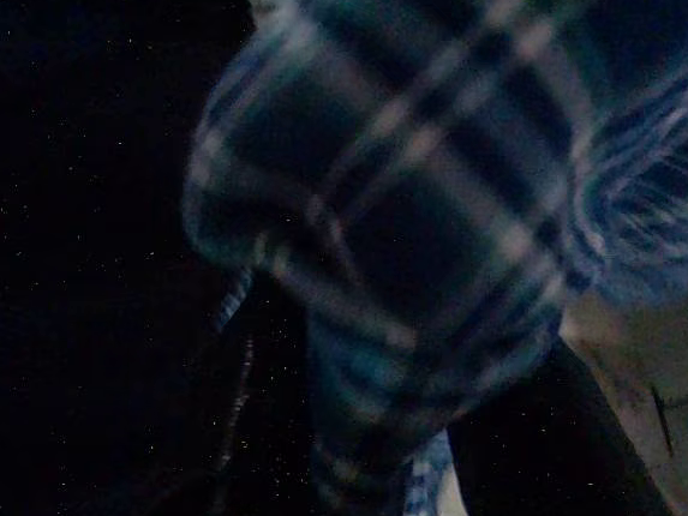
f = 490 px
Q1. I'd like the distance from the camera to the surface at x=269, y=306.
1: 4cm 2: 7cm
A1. 2

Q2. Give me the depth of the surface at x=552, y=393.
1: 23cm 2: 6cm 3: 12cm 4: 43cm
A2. 2

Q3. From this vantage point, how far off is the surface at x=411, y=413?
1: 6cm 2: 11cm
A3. 1

